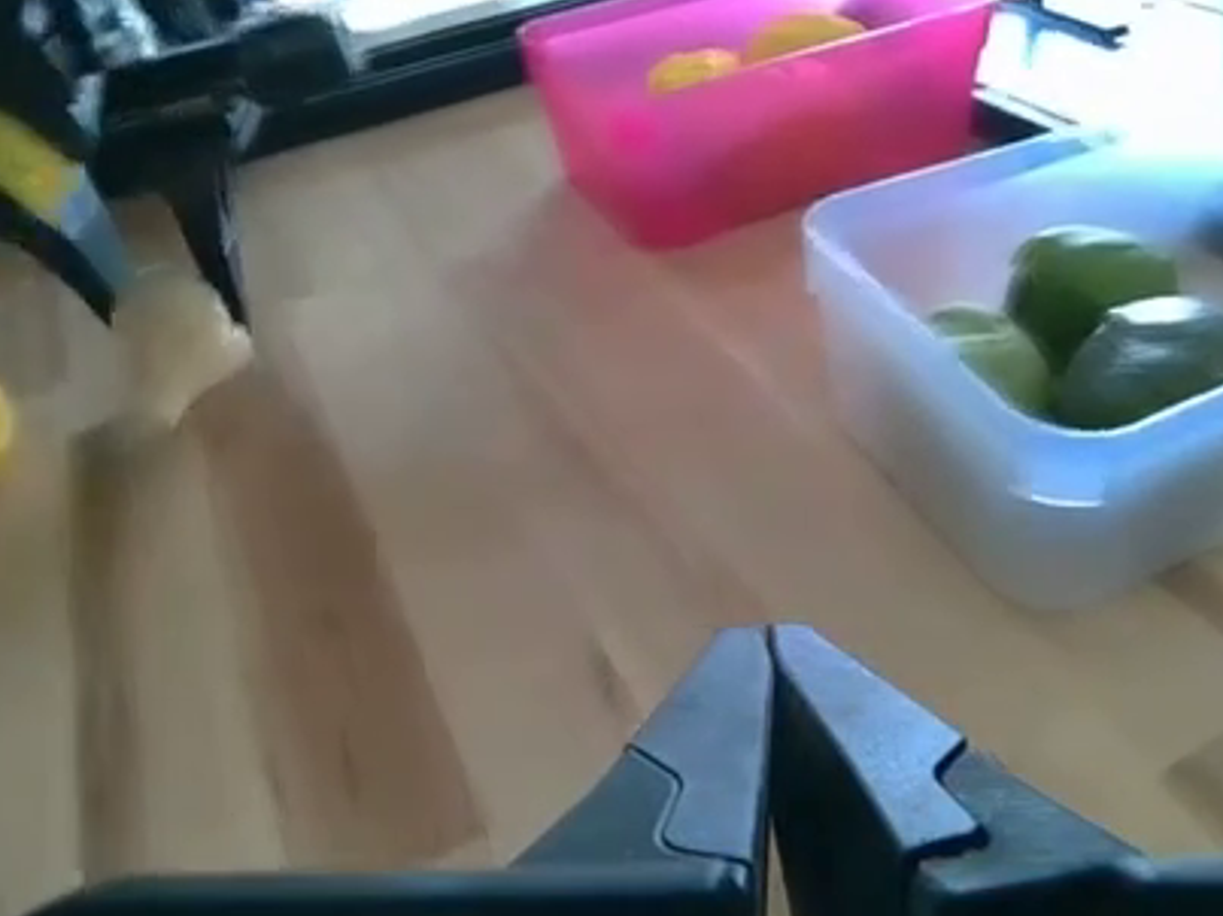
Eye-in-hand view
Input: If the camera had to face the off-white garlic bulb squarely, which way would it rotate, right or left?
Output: left
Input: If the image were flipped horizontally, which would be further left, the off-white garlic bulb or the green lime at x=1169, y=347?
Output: the green lime
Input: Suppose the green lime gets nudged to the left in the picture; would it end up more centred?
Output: yes
